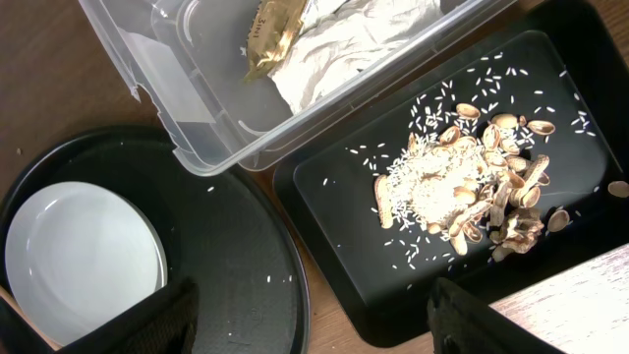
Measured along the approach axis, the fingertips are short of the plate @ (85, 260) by 8 inches.
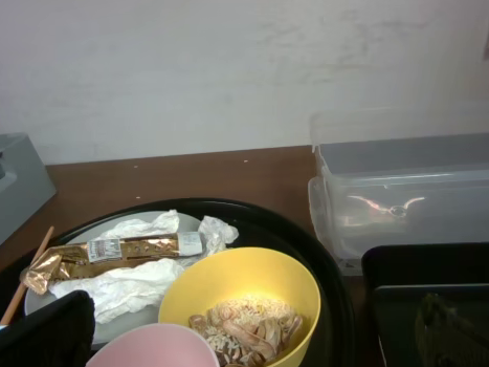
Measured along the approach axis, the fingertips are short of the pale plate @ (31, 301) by 7 inches.
